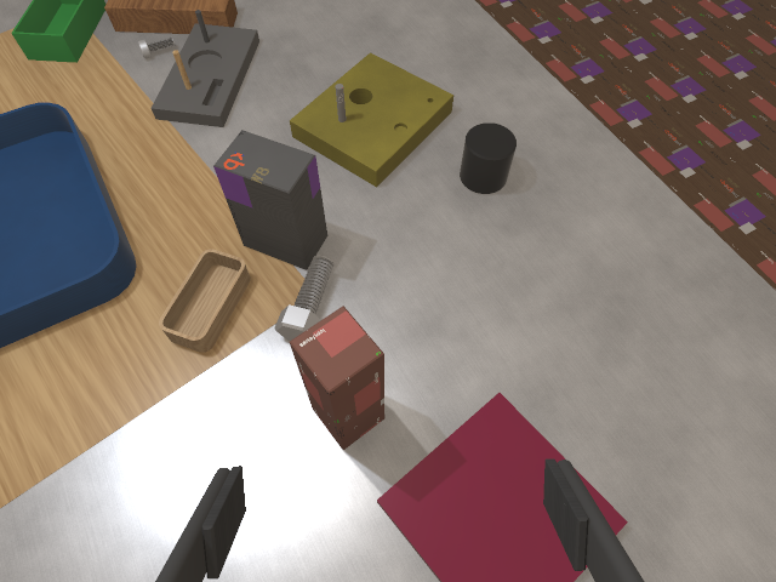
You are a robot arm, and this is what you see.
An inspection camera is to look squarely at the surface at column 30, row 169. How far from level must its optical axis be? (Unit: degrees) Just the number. 90
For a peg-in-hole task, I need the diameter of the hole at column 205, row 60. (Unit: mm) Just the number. 29
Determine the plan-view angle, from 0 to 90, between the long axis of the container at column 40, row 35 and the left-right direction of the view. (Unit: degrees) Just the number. 85
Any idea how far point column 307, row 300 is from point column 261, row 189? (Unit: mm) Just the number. 77
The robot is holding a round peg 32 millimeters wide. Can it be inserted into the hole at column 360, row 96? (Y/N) N.
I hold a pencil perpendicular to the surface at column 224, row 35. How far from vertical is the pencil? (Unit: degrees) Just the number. 0
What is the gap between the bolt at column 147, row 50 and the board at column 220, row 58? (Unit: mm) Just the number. 12
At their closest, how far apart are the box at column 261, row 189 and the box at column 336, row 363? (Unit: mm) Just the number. 89
